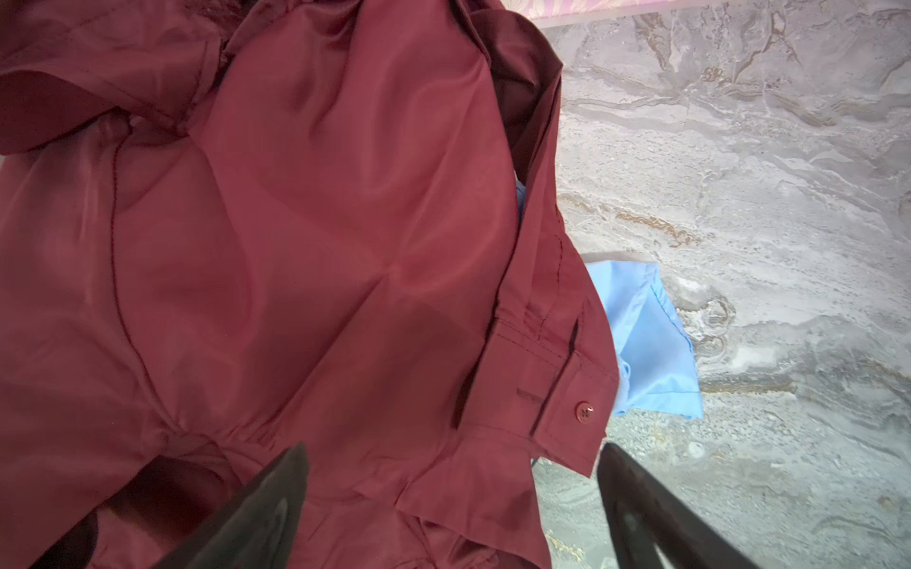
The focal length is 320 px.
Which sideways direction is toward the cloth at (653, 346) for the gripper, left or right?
right
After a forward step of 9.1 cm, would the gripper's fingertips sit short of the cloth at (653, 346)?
yes
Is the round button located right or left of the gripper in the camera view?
right
